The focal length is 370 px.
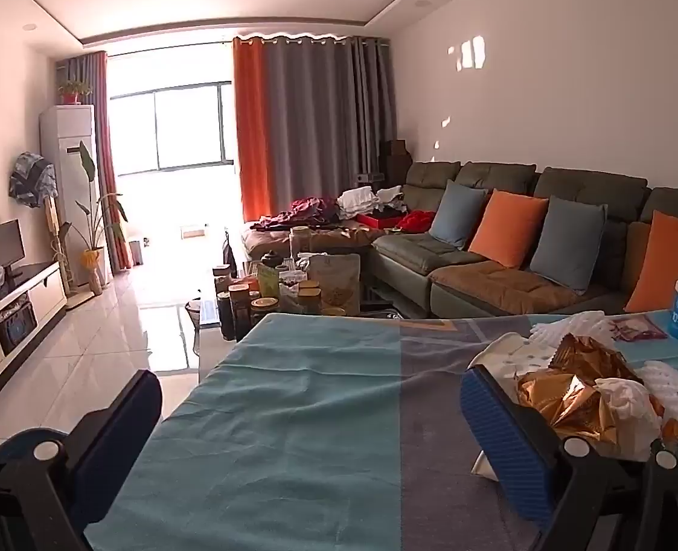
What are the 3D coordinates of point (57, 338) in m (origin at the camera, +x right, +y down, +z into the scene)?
(-1.892, 0.445, 1.960)

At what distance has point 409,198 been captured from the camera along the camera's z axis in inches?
122.83

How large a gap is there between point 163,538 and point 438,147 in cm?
344.2

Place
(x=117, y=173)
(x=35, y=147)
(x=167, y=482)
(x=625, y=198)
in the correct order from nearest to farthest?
1. (x=167, y=482)
2. (x=625, y=198)
3. (x=35, y=147)
4. (x=117, y=173)

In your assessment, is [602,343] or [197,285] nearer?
[602,343]

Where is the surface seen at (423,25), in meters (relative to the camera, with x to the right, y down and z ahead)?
(0.878, -2.428, 2.983)

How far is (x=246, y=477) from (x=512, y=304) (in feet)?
4.572

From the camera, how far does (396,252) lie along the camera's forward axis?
2.281 m

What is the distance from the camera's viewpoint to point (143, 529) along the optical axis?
0.164 m

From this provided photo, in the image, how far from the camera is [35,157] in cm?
222.5

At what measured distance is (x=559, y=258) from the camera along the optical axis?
151.3 cm

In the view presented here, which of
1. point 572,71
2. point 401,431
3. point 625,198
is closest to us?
point 401,431

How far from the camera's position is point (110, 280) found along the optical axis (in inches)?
124.16

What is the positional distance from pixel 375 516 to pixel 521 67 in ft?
8.873

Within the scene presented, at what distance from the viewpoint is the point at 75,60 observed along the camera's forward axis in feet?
8.617

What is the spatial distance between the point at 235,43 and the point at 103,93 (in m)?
1.458

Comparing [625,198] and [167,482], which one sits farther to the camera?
[625,198]

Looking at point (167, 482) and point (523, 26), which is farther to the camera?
point (523, 26)

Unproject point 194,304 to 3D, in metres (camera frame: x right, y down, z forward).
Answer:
(-0.902, 0.186, 2.209)

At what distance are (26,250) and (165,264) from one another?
1.565m

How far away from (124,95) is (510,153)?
3807mm

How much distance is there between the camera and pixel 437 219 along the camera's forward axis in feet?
8.118

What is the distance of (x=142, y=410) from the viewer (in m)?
0.088
